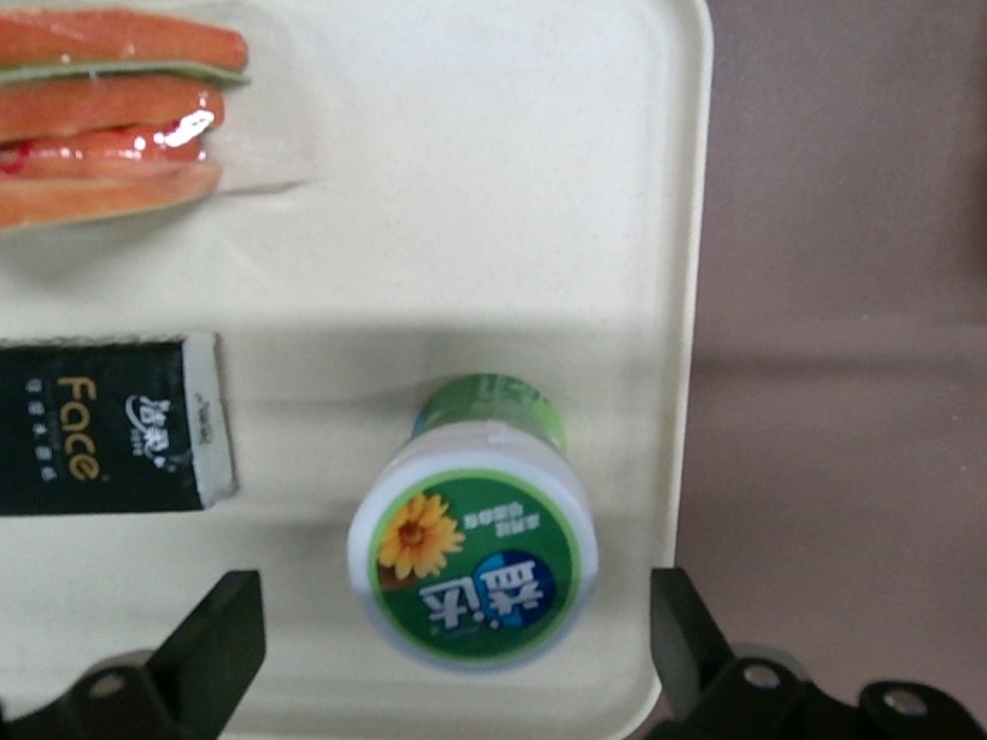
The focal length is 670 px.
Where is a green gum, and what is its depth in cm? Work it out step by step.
Pixel: (471, 556)
Opposite edges: (386, 467), (589, 598)
Size in the image = √((589 − 386)² + (598 − 467)²) = 242 px
Actual size ≈ 5.2 cm
Depth = focal length × actual size / size in the image = 670 × 5.2 / 242 = 14.4 cm
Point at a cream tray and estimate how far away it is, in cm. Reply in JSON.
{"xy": [515, 140], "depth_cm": 20.6}
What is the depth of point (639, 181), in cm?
20.7
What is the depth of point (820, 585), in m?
0.23
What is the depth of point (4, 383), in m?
0.19
